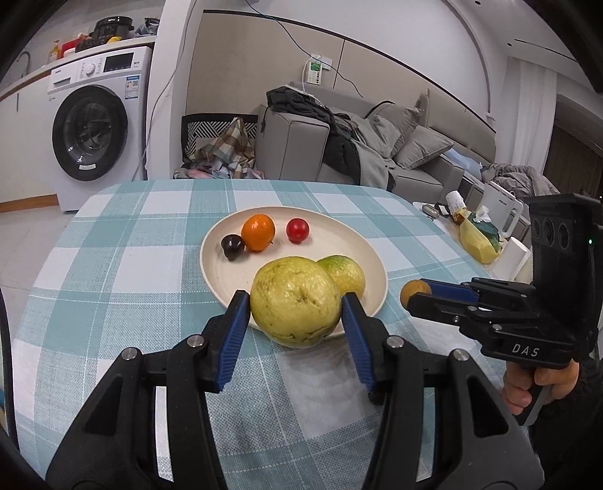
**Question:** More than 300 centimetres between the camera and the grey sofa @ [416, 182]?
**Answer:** nope

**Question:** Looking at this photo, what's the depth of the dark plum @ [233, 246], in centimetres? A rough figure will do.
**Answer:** The estimated depth of the dark plum @ [233, 246] from the camera is 23 centimetres.

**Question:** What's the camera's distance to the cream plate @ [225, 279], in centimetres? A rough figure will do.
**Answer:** From where the picture was taken, the cream plate @ [225, 279] is about 22 centimetres away.

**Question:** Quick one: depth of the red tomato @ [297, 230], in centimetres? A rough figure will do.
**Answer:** The distance from the camera to the red tomato @ [297, 230] is 28 centimetres.

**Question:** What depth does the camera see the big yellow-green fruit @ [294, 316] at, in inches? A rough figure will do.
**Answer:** From the lens, the big yellow-green fruit @ [294, 316] is about 4 inches away.

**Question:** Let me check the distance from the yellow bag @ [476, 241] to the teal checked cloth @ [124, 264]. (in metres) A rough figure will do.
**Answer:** Measured in 3D, the distance from the yellow bag @ [476, 241] to the teal checked cloth @ [124, 264] is 0.80 metres.

